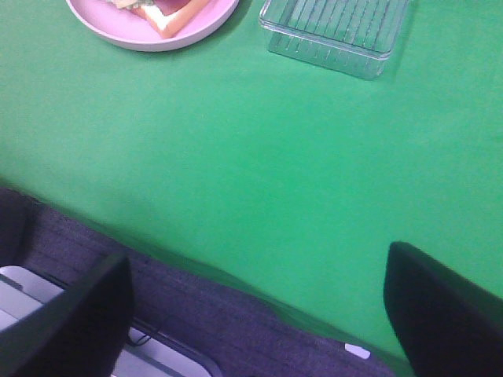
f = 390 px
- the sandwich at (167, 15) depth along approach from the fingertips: 354 mm.
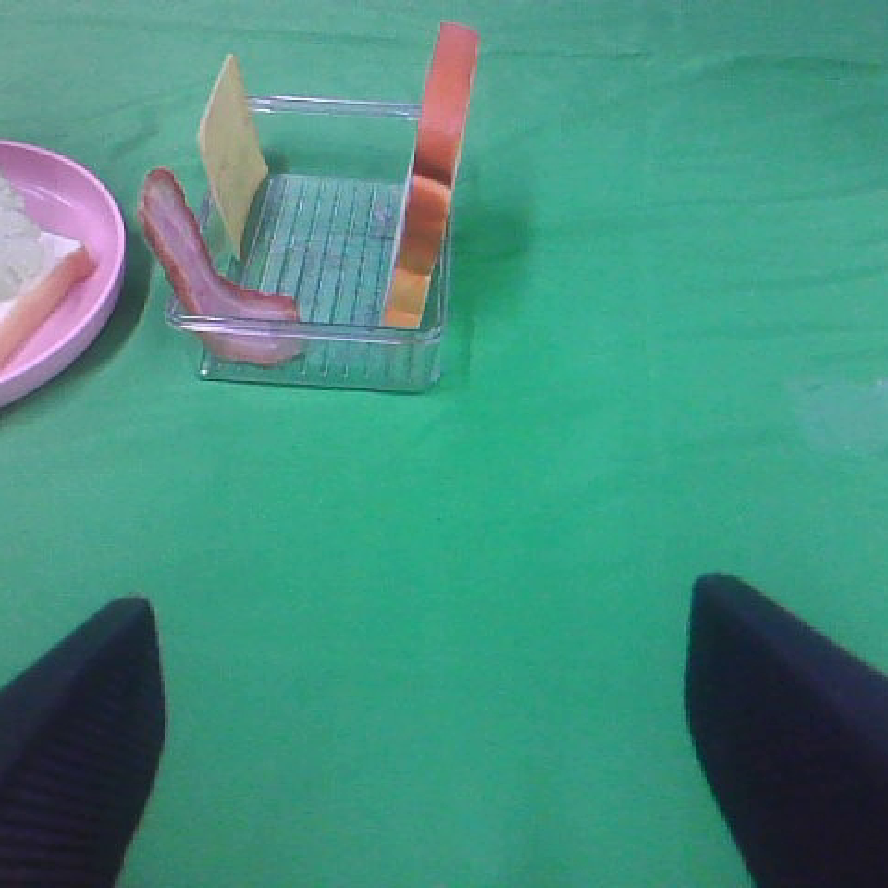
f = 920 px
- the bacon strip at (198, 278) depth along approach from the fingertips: 346 mm.
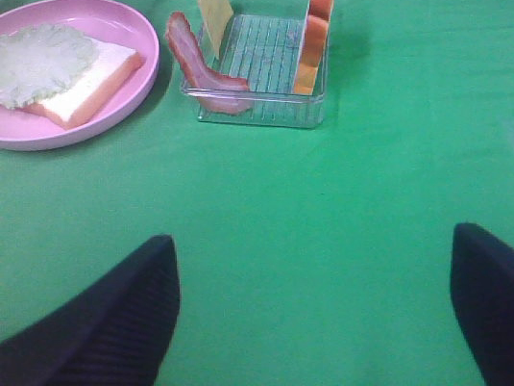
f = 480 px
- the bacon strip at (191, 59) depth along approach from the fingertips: 343 mm.
